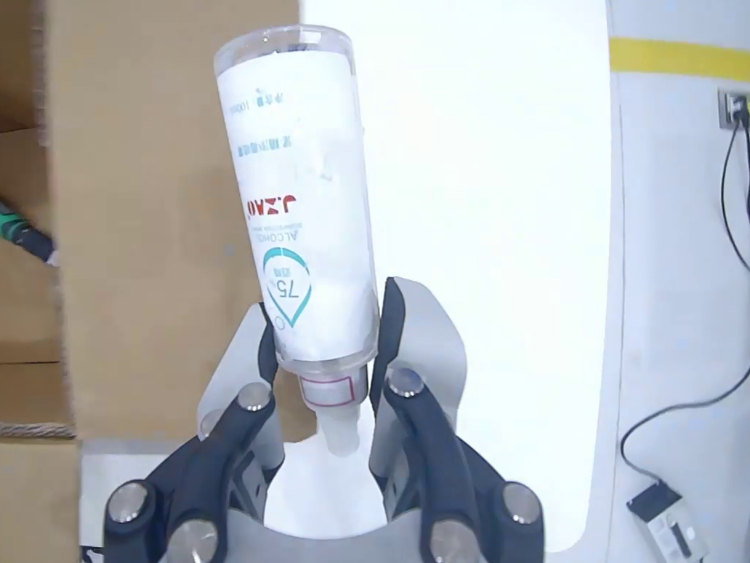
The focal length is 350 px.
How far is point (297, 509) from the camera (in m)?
0.328
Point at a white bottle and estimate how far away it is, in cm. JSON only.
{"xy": [288, 86], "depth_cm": 8.5}
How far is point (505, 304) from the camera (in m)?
0.316
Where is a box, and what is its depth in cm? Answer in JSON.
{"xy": [62, 86], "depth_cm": 16.7}
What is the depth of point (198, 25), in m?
0.169
